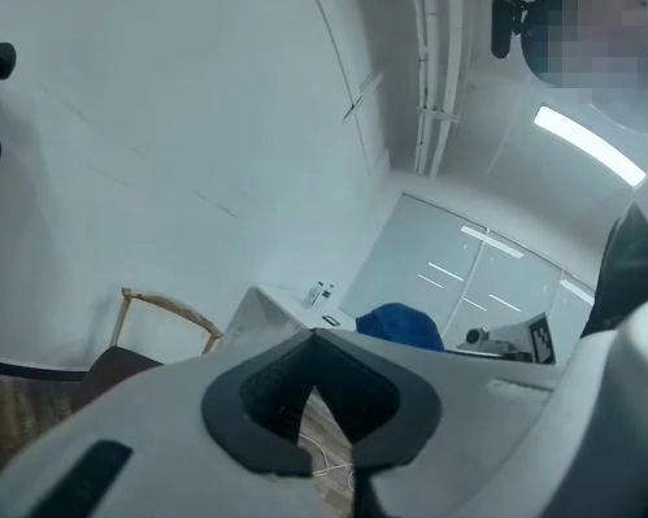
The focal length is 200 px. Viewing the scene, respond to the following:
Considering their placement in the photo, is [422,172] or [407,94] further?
[422,172]

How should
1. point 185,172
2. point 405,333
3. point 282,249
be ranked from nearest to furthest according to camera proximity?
point 405,333 → point 185,172 → point 282,249

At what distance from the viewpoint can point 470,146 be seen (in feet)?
6.19

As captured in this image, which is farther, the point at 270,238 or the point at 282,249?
the point at 282,249

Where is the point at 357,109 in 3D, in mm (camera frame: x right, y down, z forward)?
(273, -1103, 1212)

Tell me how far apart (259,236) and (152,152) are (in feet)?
2.25

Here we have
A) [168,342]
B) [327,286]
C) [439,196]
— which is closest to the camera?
[168,342]

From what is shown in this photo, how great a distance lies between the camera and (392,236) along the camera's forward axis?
219.8 centimetres

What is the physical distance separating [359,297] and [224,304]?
4.776 feet

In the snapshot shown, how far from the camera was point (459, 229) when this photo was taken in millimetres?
1994

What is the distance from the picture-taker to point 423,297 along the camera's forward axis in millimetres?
1970

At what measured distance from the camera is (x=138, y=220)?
19.99 inches

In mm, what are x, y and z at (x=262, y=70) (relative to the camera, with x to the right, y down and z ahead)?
(-240, -774, 568)

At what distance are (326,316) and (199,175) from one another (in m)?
1.27

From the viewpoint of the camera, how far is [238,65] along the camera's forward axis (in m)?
0.48

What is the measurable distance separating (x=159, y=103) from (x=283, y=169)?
0.67 metres

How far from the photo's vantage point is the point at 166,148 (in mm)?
473

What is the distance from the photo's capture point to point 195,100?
1.493 feet

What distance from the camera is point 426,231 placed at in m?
2.10

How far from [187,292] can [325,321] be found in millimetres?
885

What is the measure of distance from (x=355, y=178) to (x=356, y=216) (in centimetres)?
48.5

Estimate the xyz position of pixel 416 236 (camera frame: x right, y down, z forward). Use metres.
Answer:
(1.048, -0.235, 2.127)
